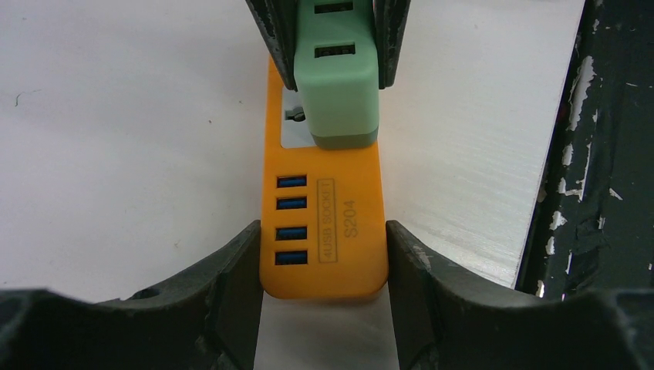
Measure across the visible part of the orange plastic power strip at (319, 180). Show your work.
Actual size ≈ 4.7 cm
Endpoints: (263, 180), (380, 180)
Size in pixels = 380 − 263 = 117 px
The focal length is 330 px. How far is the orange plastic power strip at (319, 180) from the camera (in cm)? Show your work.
Distance = focal length × actual size ÷ size in pixels = 330 × 4.7 ÷ 117 = 13.3 cm
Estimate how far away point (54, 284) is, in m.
0.16
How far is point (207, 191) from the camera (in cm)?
17.2
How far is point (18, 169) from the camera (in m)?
0.19
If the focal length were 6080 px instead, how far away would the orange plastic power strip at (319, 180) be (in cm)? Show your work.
Distance = focal length × actual size ÷ size in pixels = 6080 × 4.7 ÷ 117 = 244.2 cm
